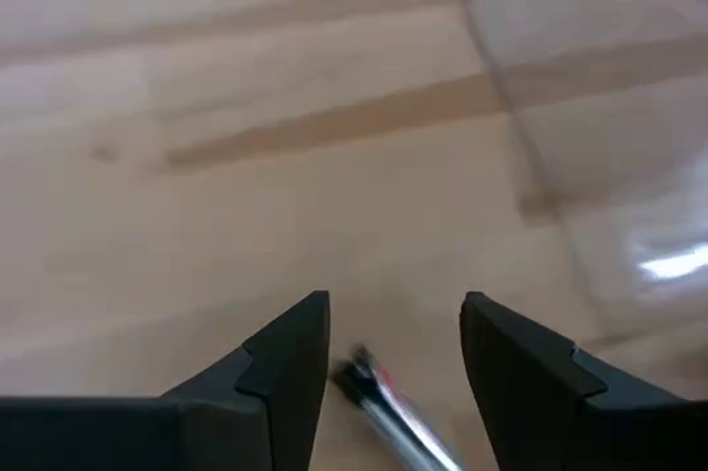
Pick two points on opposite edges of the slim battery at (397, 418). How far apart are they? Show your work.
Actual size: about 1.3 cm
Endpoints: (378, 434), (410, 408)
Size in the image = sqrt((410 - 378)^2 + (434 - 408)^2) = 41 px
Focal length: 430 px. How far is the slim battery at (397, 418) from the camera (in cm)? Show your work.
Depth = focal length * actual size / size in the image = 430 * 1.3 / 41 = 13.6 cm
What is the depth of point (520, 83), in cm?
15.8
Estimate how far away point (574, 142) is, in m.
0.16
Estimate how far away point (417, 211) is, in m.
0.14
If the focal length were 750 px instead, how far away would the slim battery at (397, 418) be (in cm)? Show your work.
Depth = focal length * actual size / size in the image = 750 * 1.3 / 41 = 23.8 cm
